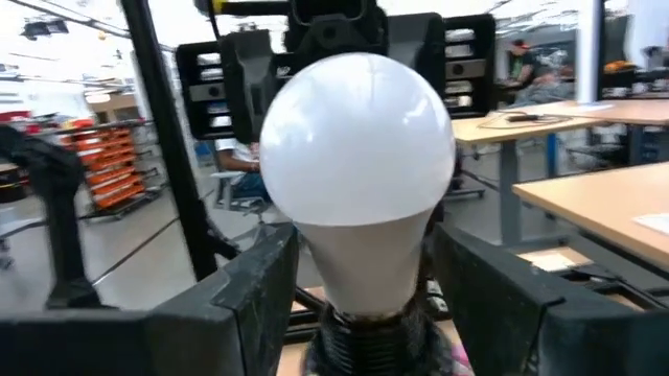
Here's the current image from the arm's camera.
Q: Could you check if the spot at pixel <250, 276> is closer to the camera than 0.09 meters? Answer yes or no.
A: Yes
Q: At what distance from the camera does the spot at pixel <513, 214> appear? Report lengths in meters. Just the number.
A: 1.984
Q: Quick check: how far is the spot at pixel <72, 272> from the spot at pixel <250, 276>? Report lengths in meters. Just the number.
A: 0.680
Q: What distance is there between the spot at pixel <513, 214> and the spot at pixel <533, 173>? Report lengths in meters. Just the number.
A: 1.416
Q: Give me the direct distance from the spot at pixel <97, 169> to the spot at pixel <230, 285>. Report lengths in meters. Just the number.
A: 4.517
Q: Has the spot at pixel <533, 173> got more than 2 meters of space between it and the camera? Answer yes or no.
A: Yes
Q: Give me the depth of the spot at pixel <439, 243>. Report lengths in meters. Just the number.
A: 0.100
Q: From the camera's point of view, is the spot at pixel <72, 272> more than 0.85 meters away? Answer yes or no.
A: No
